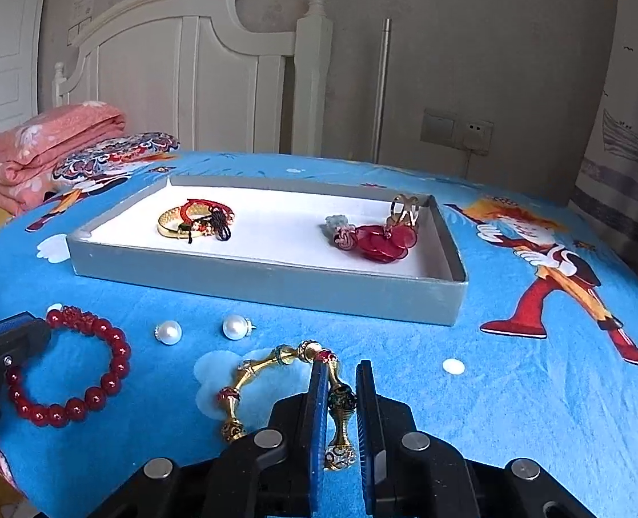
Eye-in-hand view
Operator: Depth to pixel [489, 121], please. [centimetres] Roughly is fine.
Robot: Around 75 cm.
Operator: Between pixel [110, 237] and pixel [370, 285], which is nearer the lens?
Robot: Pixel [370, 285].
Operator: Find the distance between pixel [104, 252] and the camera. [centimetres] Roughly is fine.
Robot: Around 22 cm.
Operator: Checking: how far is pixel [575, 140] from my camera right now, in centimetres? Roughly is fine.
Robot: Around 67 cm.
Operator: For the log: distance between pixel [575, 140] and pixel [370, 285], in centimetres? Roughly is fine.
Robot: Around 82 cm.
